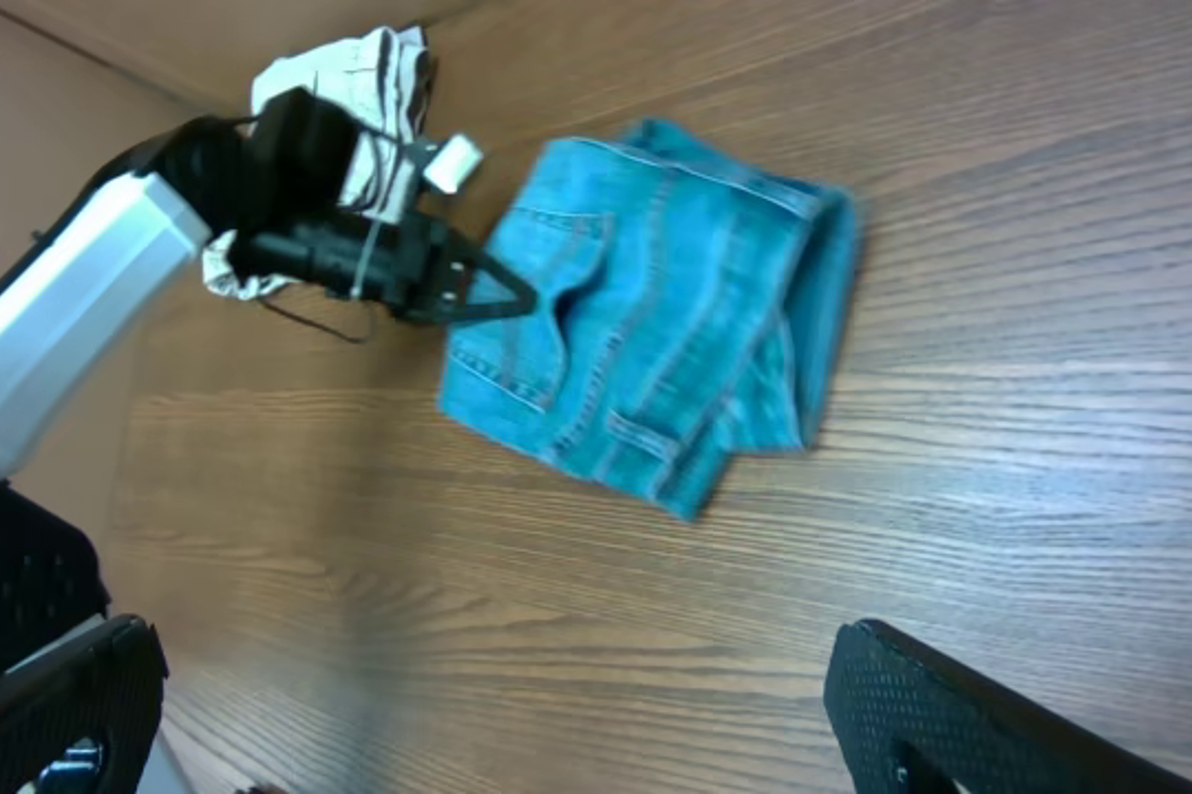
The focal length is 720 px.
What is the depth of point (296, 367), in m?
0.743
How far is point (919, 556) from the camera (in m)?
0.364
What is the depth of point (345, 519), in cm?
64.5
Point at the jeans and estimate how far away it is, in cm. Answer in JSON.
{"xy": [685, 254], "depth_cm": 42.7}
